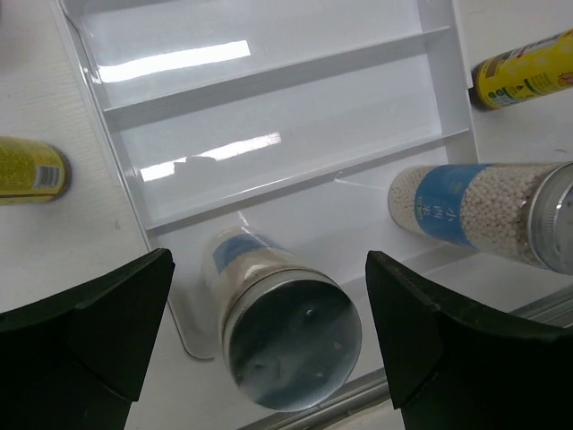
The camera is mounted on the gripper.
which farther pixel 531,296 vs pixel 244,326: Pixel 531,296
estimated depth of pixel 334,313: 13 cm
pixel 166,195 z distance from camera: 27 cm
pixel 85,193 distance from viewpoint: 26 cm
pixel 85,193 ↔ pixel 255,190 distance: 13 cm
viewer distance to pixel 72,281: 27 cm
